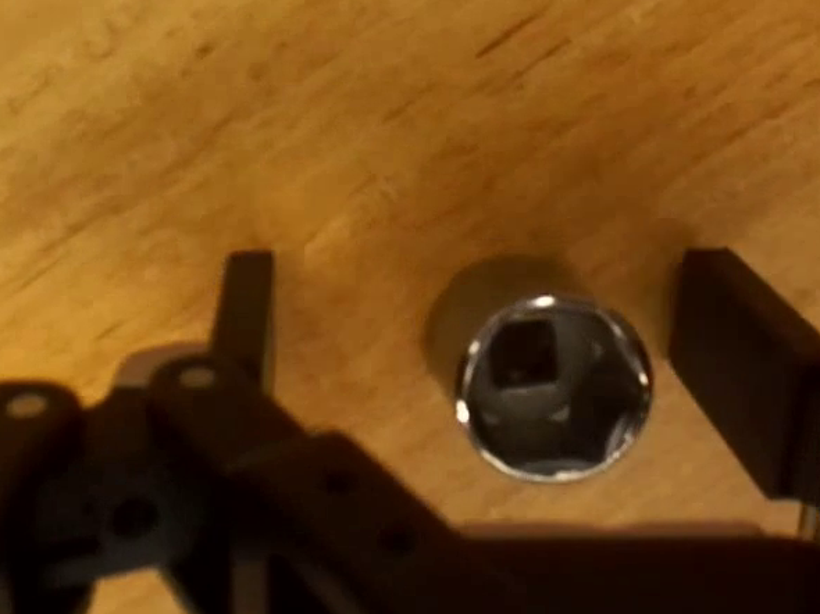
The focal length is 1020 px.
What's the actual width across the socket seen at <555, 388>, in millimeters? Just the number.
34
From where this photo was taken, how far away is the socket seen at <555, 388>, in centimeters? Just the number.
14.6
